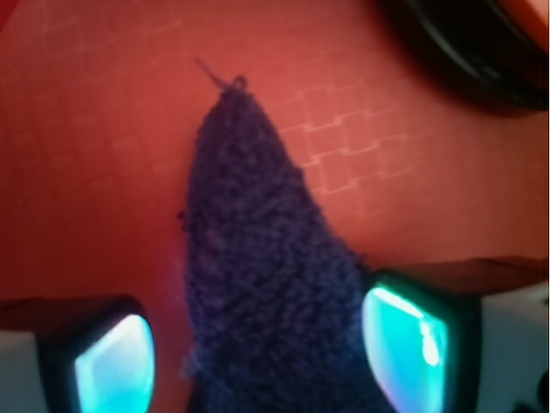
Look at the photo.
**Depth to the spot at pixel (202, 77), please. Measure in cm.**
6.8 cm

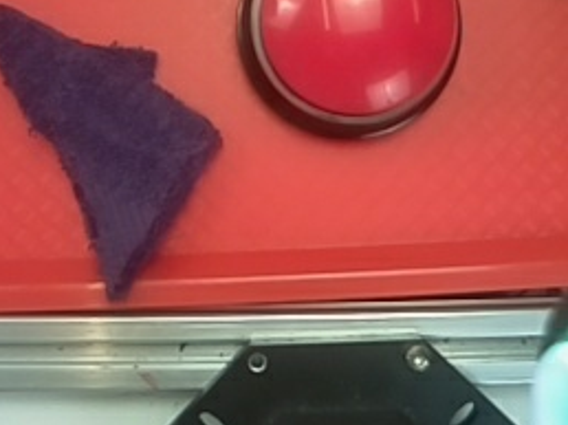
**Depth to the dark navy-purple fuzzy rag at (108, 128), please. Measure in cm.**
27.0 cm

